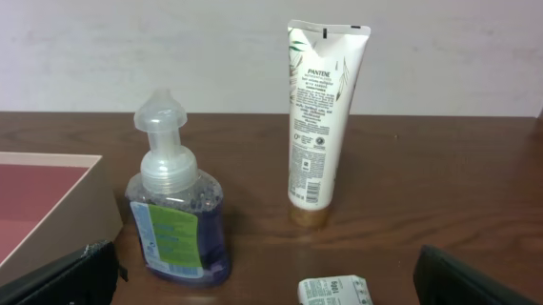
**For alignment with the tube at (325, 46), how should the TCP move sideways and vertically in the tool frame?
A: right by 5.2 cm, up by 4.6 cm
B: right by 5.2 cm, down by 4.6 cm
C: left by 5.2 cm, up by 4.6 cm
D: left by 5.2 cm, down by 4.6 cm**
A

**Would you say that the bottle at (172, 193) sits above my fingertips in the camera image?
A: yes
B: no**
A

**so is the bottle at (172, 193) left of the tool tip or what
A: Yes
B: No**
A

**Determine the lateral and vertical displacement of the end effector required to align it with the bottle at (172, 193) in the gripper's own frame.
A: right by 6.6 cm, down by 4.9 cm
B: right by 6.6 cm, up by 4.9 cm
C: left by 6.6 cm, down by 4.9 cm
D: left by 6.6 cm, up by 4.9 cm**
C

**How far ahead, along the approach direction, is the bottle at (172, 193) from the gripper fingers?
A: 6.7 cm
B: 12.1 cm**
B

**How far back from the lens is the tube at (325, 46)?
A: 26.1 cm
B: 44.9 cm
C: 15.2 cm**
A

